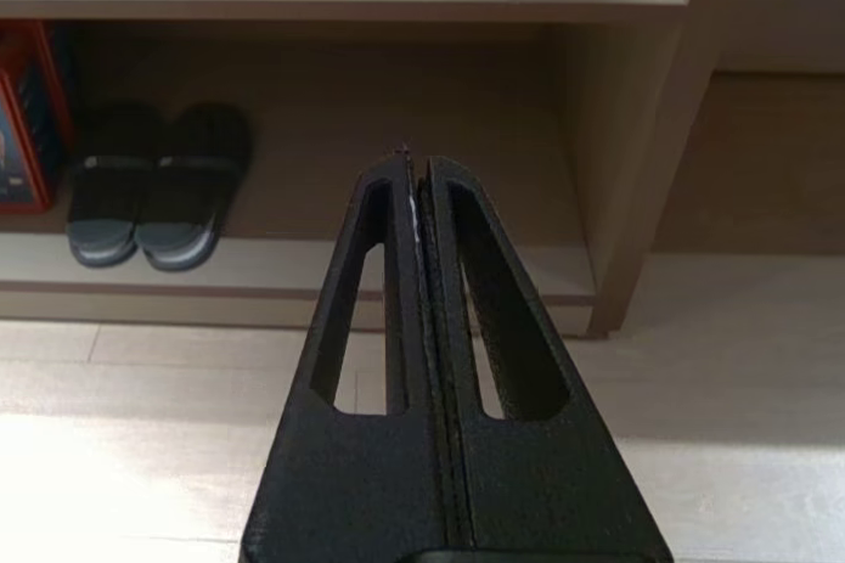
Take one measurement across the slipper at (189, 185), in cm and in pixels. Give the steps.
True size ≈ 9.9 cm
Edge pixels: (155, 173), (231, 201)
Apparent size = √((231 - 155)² + (201 - 173)²) = 81 px
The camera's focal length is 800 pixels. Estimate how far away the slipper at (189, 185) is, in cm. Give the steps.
Distance = focal length × true size / apparent size = 800 × 9.9 / 81 = 97.8 cm
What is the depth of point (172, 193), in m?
0.94
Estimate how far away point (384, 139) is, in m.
1.04
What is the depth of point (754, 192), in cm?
105.1
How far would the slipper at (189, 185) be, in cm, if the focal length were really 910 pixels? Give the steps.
Distance = focal length × true size / apparent size = 910 × 9.9 / 81 = 111.2 cm
